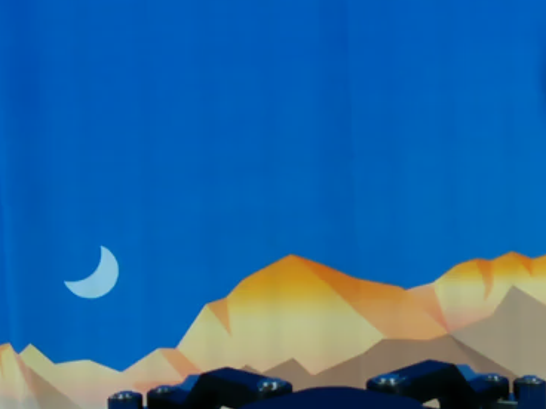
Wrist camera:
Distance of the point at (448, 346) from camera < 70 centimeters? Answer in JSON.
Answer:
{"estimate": true}
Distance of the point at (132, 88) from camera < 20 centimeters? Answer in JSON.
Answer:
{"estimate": false}
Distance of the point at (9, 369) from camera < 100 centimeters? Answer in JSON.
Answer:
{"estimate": true}
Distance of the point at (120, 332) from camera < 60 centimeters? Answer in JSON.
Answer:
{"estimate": true}
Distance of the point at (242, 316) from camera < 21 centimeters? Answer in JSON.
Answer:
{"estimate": false}
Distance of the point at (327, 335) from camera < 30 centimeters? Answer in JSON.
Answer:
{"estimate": false}
